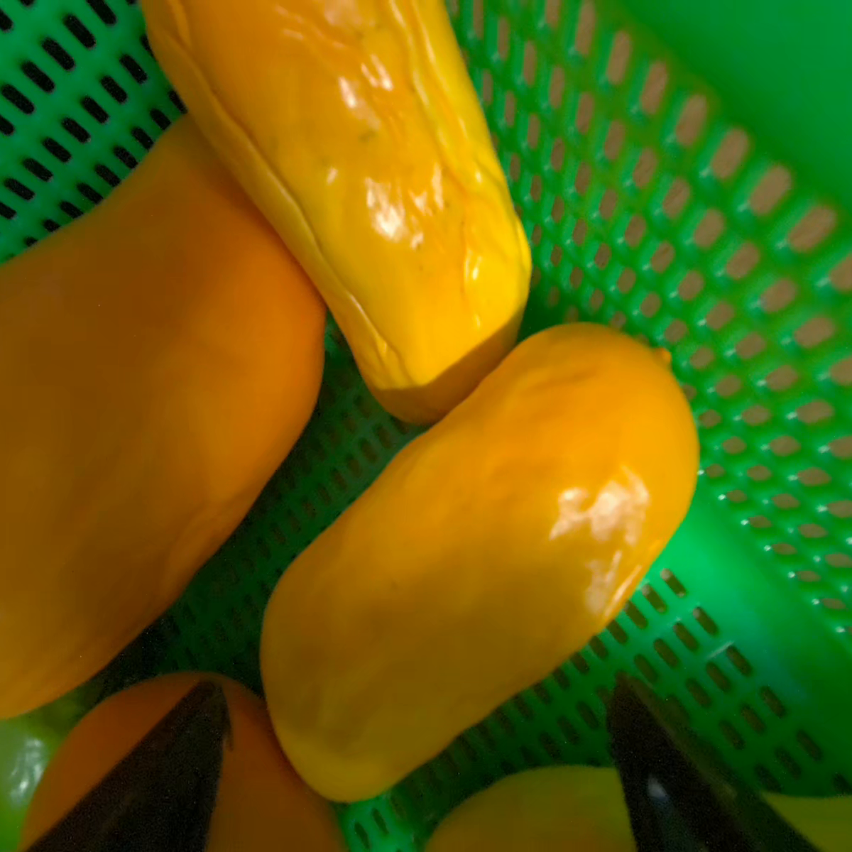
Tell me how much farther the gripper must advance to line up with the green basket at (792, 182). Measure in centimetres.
1.6 centimetres
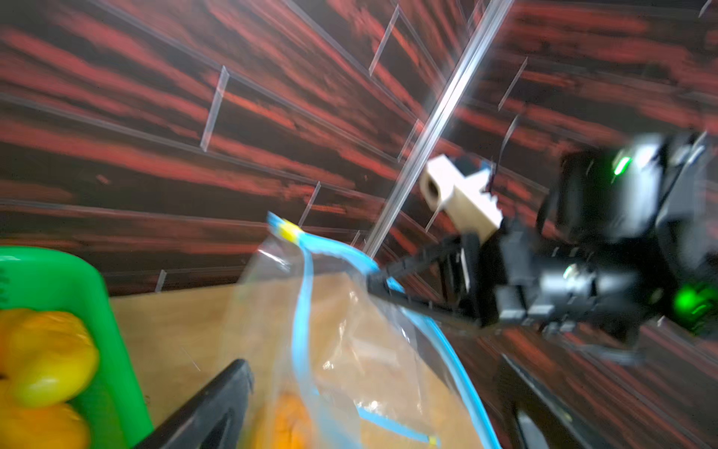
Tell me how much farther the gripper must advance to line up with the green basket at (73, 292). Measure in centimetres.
16.6 centimetres
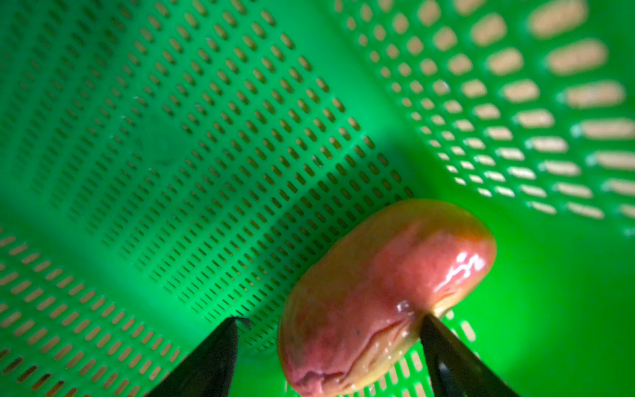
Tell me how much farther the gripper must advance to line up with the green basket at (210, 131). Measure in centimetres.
5.5 centimetres
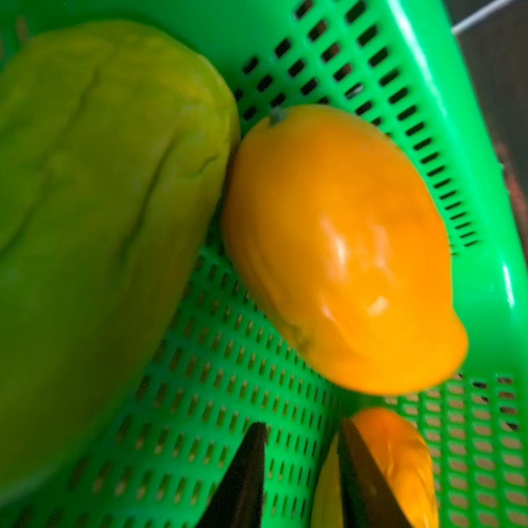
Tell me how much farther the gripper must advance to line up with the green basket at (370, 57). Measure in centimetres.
5.5 centimetres
